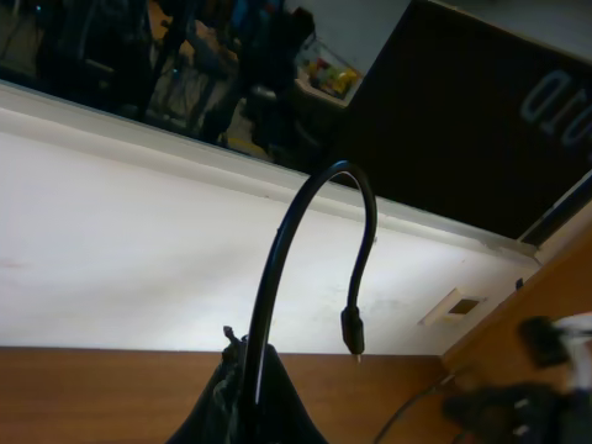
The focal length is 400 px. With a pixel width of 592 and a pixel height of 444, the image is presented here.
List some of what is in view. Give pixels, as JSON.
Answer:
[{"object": "cable", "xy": [289, 234]}]

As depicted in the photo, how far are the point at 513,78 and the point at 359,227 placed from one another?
322 mm

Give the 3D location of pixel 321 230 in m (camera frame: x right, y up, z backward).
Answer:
(0.039, -0.013, -0.651)

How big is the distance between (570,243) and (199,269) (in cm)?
85.0

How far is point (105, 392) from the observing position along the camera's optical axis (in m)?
0.589

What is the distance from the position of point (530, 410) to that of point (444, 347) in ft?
2.697

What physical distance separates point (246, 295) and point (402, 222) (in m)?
0.301

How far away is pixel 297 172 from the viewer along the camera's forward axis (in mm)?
599

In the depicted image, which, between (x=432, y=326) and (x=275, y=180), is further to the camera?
(x=432, y=326)

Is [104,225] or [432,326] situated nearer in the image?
[104,225]

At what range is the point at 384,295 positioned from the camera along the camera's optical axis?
2.805 feet

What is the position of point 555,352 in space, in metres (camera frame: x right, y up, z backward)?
(0.228, -0.115, -0.374)

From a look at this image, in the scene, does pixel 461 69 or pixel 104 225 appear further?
pixel 461 69

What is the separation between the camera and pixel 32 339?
0.567m

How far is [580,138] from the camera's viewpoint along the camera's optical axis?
0.790m

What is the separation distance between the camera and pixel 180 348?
2.359ft

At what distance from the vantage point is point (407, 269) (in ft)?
2.686

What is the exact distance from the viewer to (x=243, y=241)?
599 mm
